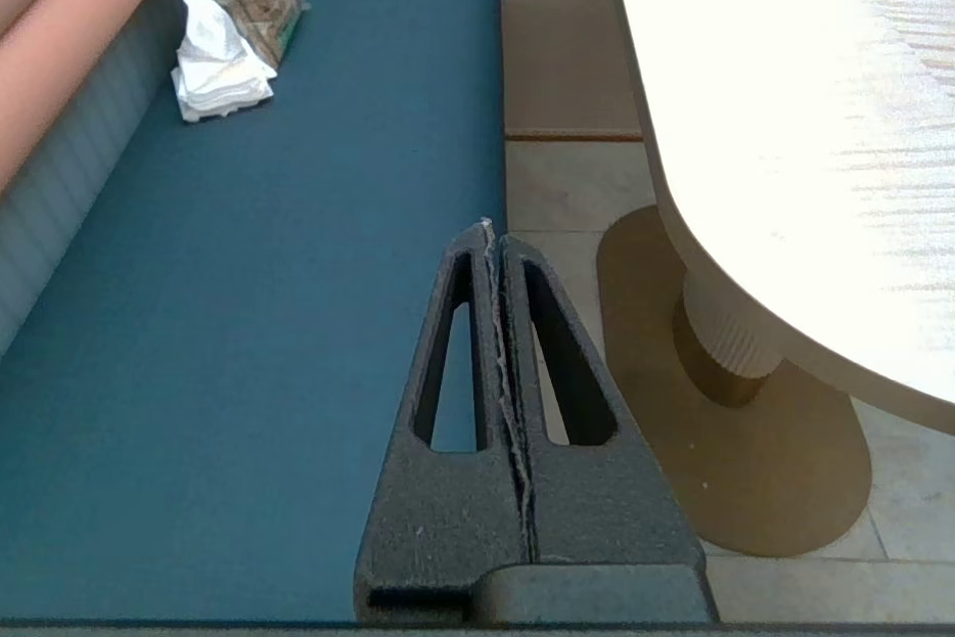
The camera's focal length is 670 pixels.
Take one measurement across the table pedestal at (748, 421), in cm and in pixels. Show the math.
Physical size: about 73.7 cm
Endpoints: (637, 210), (816, 548)
Size in the image = sqrt((816 - 637)^2 + (548 - 210)^2) = 382 px
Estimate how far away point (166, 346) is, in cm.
70.1
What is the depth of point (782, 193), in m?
0.368
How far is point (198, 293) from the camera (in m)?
0.750
